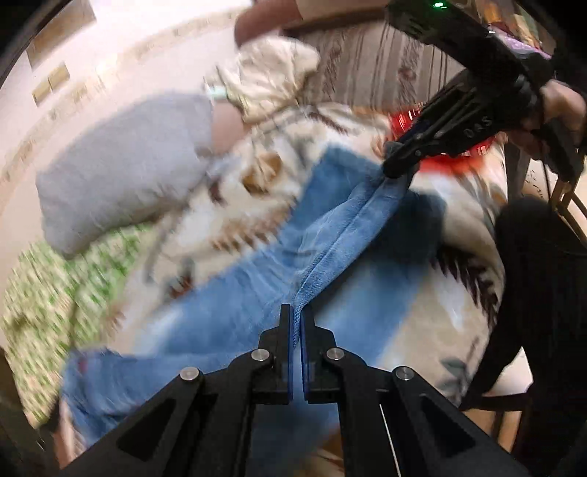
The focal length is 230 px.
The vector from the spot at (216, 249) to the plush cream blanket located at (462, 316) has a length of 13.6in.
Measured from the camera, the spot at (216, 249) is 13.6in away.
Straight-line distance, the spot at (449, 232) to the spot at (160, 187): 20.8in.
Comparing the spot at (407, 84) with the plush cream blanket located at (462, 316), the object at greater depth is the spot at (407, 84).
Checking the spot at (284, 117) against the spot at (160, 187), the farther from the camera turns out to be the spot at (284, 117).
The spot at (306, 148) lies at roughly 16.5in from the camera.
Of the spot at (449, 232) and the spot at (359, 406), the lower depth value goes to the spot at (359, 406).
